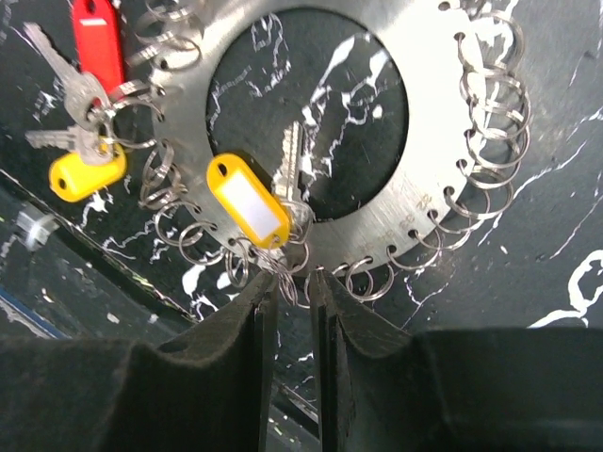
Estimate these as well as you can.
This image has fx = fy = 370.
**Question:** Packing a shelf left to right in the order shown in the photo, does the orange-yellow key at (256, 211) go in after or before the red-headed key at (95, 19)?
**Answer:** after

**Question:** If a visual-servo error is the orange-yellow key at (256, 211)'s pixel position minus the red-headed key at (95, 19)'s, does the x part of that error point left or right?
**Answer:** right

